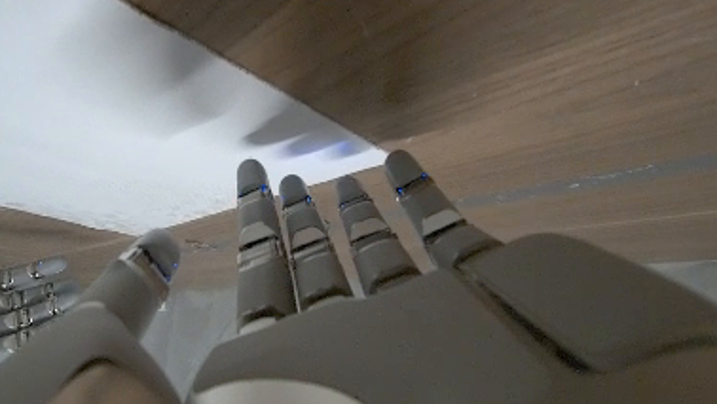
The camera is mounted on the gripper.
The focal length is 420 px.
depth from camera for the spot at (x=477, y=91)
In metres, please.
Its depth is about 0.177 meters.
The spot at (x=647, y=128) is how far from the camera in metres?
Close to 0.211 meters.
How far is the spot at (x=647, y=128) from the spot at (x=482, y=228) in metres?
It comes to 0.157 meters.
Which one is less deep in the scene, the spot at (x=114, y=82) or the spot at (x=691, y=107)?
The spot at (x=114, y=82) is closest.
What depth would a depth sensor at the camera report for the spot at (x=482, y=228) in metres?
Depth: 0.359 meters.
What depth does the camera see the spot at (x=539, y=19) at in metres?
Close to 0.142 meters.
